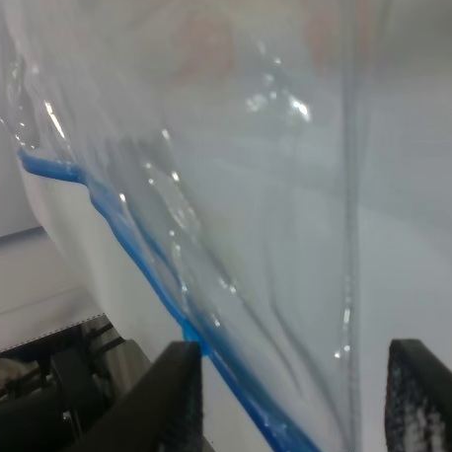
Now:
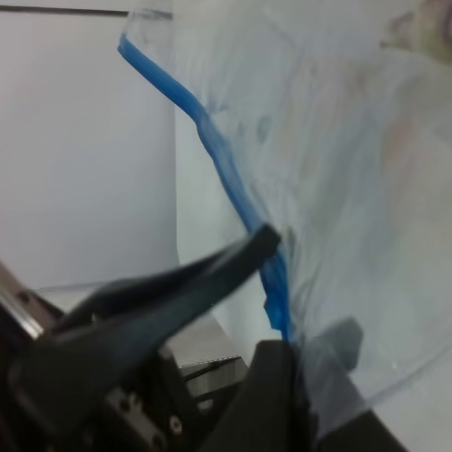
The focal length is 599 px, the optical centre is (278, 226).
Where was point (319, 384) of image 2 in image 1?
on the gripper
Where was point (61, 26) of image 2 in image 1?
out of view
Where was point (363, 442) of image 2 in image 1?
on the gripper
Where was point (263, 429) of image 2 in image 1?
on the gripper
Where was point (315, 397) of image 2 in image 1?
on the gripper
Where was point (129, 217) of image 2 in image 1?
out of view
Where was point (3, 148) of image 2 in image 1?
out of view
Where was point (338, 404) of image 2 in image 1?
on the gripper
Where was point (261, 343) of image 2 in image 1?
on the gripper
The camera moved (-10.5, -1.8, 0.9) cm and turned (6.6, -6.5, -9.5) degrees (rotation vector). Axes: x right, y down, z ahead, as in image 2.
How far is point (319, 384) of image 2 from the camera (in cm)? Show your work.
In image 1: it moves with the camera, so can't triangulate
Estimated depth ≈ 9.7 cm
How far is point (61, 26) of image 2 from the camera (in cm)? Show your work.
In image 1: out of view, so can't triangulate
Estimated depth ≈ 76.2 cm
